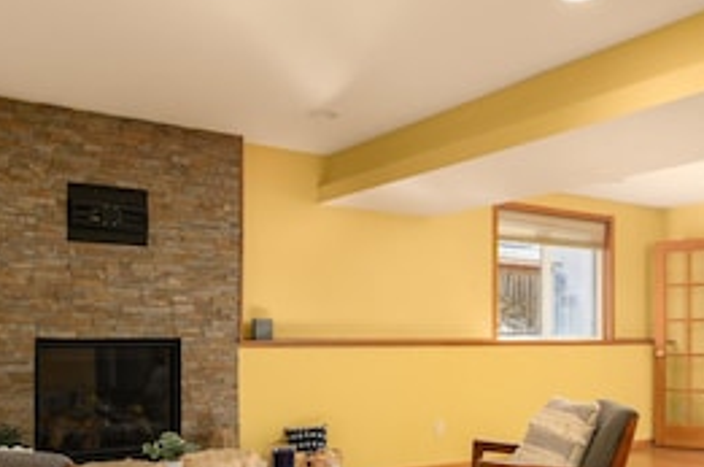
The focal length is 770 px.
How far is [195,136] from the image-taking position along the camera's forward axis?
562 cm

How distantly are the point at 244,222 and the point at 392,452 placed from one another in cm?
211

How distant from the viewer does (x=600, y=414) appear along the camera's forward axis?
3205mm

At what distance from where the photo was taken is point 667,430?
7576 mm

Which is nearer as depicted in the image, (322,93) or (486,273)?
(322,93)

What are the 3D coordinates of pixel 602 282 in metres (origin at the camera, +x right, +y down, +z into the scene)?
(2.63, 0.52, 7.84)

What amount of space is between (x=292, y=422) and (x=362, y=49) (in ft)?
9.44

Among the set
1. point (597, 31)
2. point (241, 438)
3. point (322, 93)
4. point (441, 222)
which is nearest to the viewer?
point (597, 31)

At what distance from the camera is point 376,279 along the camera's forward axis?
6.34 metres

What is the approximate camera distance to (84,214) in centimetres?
514

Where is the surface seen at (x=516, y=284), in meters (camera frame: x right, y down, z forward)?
(1.61, 0.52, 7.36)

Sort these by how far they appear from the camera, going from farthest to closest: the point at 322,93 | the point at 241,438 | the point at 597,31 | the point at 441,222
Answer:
the point at 441,222 → the point at 241,438 → the point at 322,93 → the point at 597,31

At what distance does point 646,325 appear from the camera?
7987 mm

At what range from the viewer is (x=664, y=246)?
790 centimetres

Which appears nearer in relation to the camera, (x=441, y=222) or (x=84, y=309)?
(x=84, y=309)

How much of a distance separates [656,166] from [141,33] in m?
2.90

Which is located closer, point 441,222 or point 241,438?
point 241,438

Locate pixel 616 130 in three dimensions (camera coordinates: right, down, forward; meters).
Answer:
(1.33, -0.50, 3.85)

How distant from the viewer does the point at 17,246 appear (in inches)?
194

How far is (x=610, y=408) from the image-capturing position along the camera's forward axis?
317cm

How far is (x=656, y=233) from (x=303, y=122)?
4.74m

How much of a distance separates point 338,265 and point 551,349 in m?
2.32

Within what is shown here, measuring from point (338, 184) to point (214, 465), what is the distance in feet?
7.39
